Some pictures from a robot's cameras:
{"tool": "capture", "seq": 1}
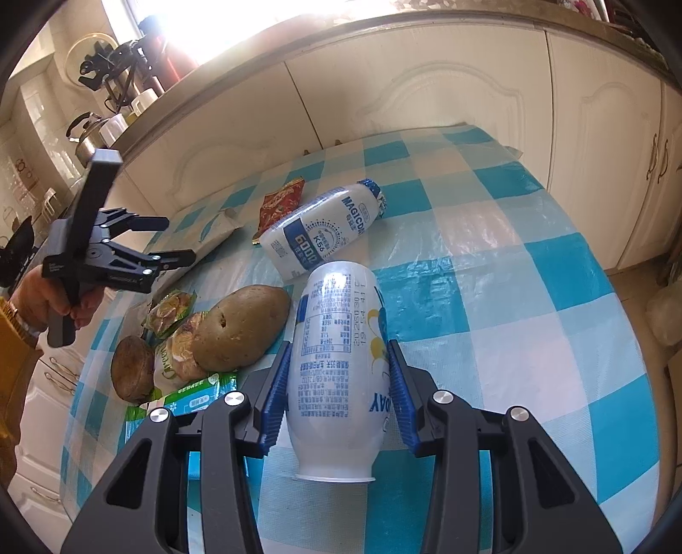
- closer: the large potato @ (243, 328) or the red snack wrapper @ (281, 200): The large potato.
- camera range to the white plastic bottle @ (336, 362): 9.1 cm.
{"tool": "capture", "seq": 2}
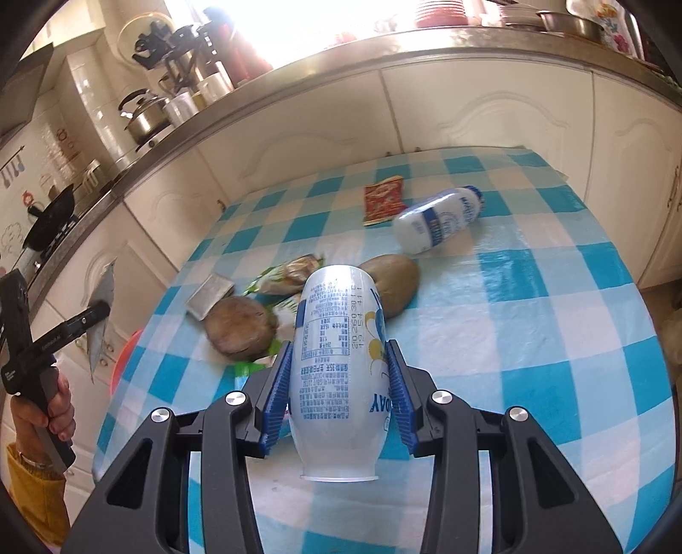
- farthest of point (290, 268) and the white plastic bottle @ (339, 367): Point (290, 268).
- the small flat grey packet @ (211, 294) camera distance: 28.3 cm.
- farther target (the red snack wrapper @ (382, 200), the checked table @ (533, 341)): The red snack wrapper.
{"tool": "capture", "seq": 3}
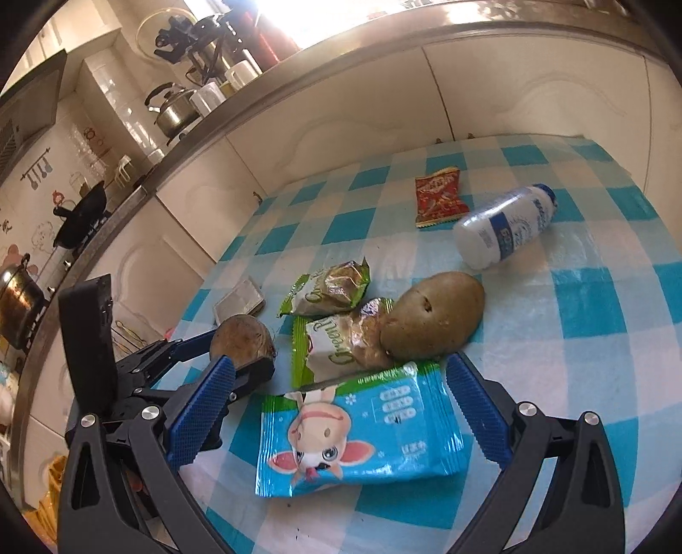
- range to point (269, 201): 47.0 cm.
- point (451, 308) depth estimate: 14.7 cm.
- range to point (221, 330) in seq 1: 15.2 cm.
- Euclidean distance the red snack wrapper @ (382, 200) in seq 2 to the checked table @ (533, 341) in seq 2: 22.0 cm.
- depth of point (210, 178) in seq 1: 41.1 cm.
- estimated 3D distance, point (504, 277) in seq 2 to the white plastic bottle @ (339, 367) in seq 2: 17.1 cm.
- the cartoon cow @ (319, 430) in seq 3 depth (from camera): 13.7 cm.
